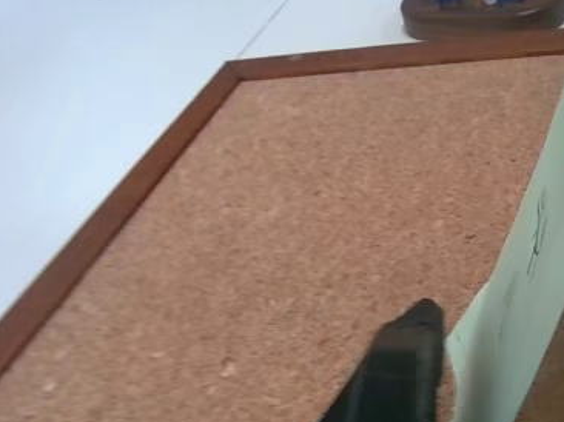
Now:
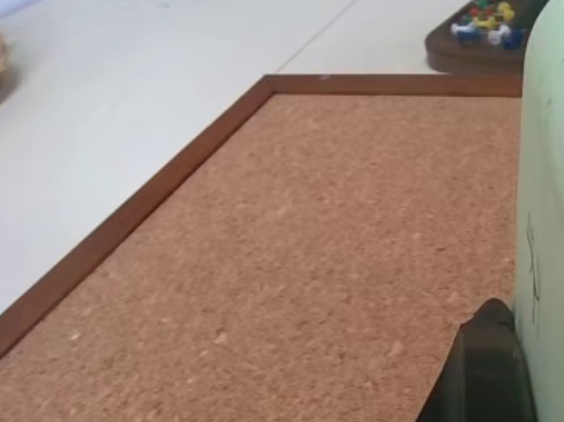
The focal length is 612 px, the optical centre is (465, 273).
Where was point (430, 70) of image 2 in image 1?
[411, 37]
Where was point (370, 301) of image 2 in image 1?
[400, 306]
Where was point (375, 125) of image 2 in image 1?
[363, 104]
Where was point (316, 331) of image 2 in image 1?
[343, 350]
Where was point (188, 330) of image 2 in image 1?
[187, 364]
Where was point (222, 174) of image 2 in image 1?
[196, 177]
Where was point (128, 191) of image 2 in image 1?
[88, 207]
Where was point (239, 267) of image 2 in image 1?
[235, 282]
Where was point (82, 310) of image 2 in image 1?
[54, 353]
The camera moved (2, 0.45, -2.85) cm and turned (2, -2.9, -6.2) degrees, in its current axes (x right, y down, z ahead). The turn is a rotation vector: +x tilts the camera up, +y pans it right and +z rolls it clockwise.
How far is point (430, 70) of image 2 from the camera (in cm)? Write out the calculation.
Same point in image 1: (411, 37)
Lens distortion: small
With the camera's turn undone = (411, 37) rotated by (-2, 2.9, 6.2) degrees = (467, 59)
Parallax in x = 467 - 430 = 37 px
Pixels from centre = 467 - 465 = 2 px
Depth = (focal length · move right - pixels from centre · move ahead) / parallax = (612 · 2 - 2 · (-2.85)) / 37 = (1224 - (-5.7)) / 37 = 1229.7 / 37 = 33.2 cm
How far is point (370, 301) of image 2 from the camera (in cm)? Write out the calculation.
Same point in image 1: (400, 306)
Lens distortion: small
With the camera's turn undone = (400, 306) rotated by (-2, 2.9, 6.2) degrees = (427, 322)
Parallax in x = 427 - 370 = 57 px
Pixels from centre = 427 - 465 = -38 px
Depth = (focal length · move right - pixels from centre · move ahead) / parallax = (612 · 2 - (-38) · (-2.85)) / 57 = (1224 - 108.3) / 57 = 1115.7 / 57 = 19.6 cm
